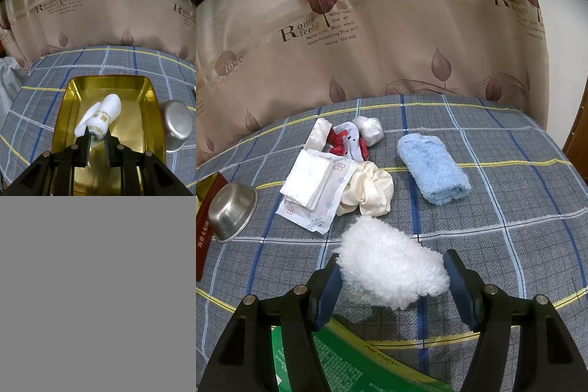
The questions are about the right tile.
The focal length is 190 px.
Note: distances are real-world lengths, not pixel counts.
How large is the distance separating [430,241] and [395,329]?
0.325ft

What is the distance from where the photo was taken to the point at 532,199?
0.685ft

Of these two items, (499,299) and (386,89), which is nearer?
(499,299)

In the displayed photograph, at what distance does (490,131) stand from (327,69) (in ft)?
1.301

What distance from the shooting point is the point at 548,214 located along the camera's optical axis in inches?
7.43

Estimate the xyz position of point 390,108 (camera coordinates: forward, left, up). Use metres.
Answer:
(0.400, 0.004, 0.202)

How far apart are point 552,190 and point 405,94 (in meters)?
0.389

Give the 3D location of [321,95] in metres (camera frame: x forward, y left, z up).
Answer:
(0.418, 0.186, 0.267)

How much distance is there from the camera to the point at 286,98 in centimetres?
40.0

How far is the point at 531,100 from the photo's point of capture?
34.8 centimetres

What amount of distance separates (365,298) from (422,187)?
0.137 metres

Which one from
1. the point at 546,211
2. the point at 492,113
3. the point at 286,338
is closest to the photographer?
the point at 286,338

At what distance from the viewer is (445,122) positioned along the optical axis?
0.350 metres

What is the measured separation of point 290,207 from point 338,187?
0.069 meters

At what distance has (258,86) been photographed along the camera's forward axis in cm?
34.9

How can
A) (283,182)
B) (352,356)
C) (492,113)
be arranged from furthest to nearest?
(492,113), (283,182), (352,356)

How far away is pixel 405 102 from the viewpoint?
16.00 inches

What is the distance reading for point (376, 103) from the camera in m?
0.412

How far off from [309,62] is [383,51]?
181mm

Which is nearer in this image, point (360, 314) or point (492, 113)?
point (360, 314)

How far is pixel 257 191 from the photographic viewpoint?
11.26 inches

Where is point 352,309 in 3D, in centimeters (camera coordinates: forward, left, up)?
(15.2, 3.8, -10.7)

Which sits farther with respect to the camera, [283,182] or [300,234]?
[283,182]
